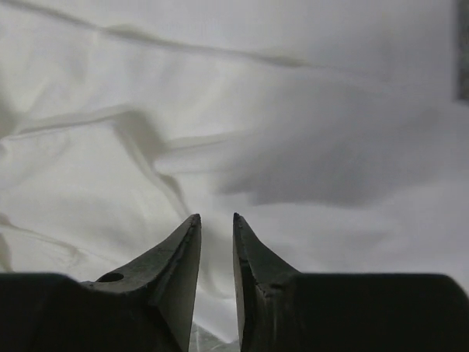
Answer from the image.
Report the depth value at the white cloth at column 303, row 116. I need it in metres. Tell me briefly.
The white cloth sits about 0.138m away.
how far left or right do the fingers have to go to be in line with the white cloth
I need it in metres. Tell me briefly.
I'd say 0.040m right.
